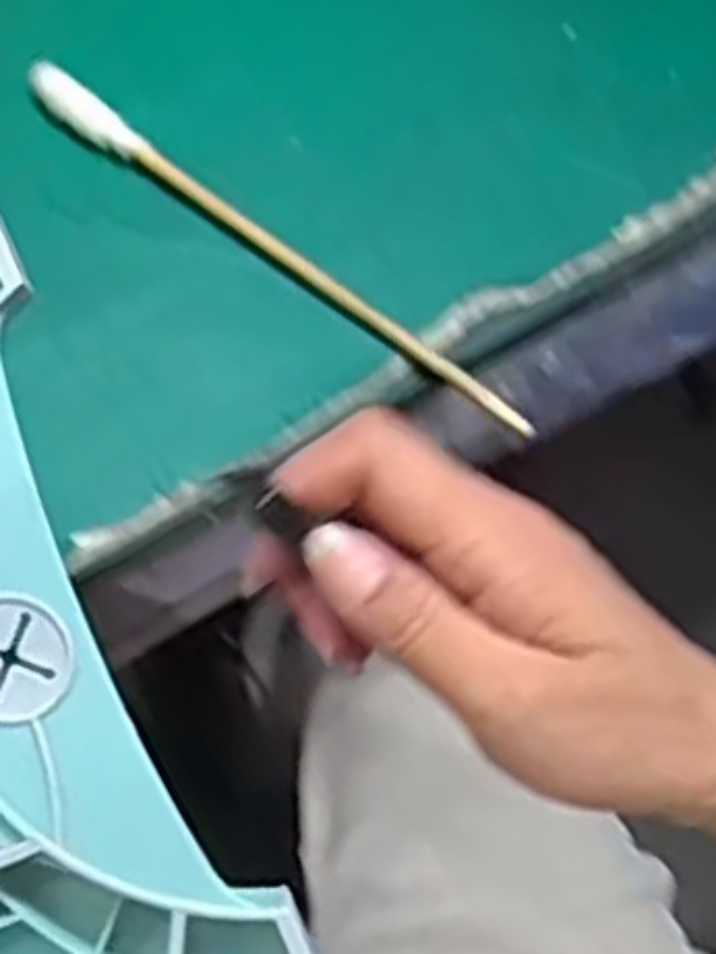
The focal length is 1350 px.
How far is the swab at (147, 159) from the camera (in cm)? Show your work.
Endpoints: (31, 71), (524, 439)
Physical size ≈ 21.9 cm
Size in the image = √((524 - 31)² + (439 - 71)²) = 615 px
Depth = focal length × physical size / size in the image = 1350 × 21.9 / 615 = 48.1 cm
